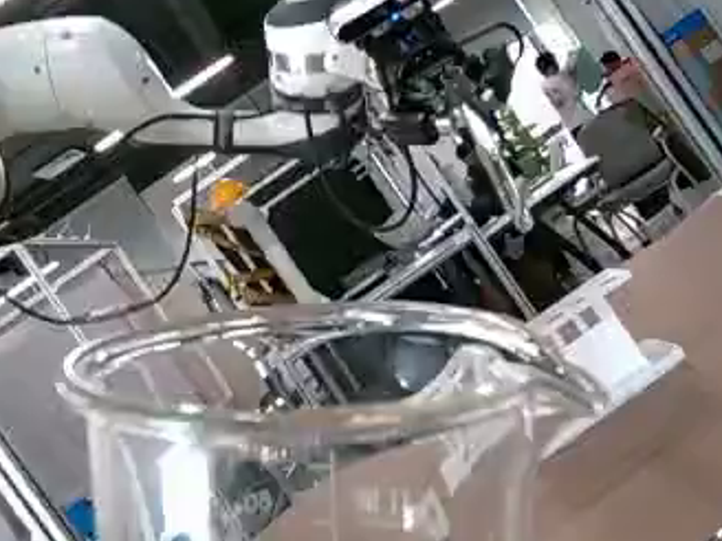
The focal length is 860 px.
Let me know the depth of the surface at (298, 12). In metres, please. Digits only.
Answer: 0.80
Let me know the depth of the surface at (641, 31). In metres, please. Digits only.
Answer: 1.27
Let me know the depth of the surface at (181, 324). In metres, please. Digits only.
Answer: 0.17
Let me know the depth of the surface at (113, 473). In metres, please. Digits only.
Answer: 0.12
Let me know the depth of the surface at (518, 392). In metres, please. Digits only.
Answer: 0.12
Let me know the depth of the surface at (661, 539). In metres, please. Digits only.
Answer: 0.51
